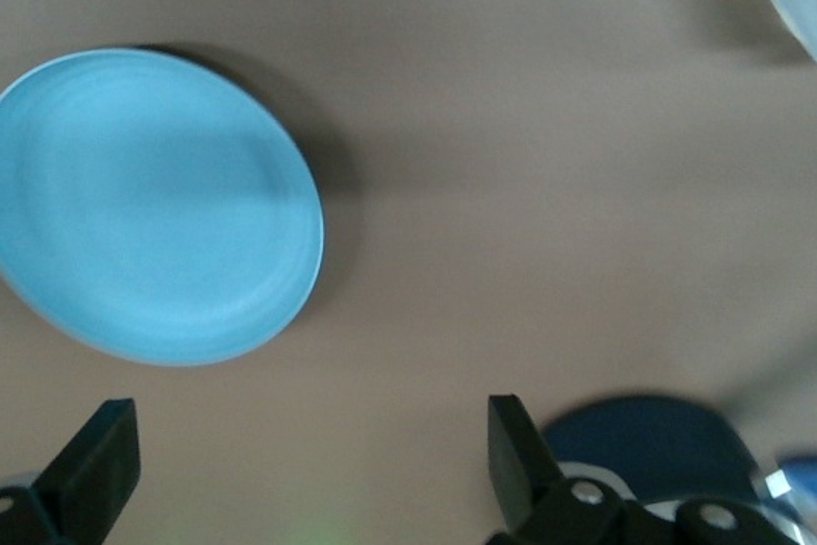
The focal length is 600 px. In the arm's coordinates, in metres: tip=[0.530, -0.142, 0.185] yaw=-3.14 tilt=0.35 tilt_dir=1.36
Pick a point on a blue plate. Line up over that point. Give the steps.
Blue plate: at (143, 207)
Going straight down, the gripper lands at: (357, 143)
Gap right in the picture ≈ -0.128 m
Gap up in the picture ≈ -0.042 m
Picture right, in the arm's axes = (cos(yaw), sin(yaw)) = (cos(-3.14), sin(-3.14)) = (-1.000, -0.002)
Picture up, in the arm's axes = (-sin(yaw), cos(yaw)) = (0.002, -1.000)
Move = gap right × picture right + gap up × picture up = -0.128 × (-1.000, -0.002) + (-0.042) × (0.002, -1.000) = (0.128, 0.042) m
Goal = tip + move = (0.530, -0.142) + (0.128, 0.042) = (0.658, -0.100) m
Distance to move = √(0.128² + 0.042²) = 0.135 m
Lined up to begin with (within 0.02 m)? 0.135 ≥ 0.02, so no
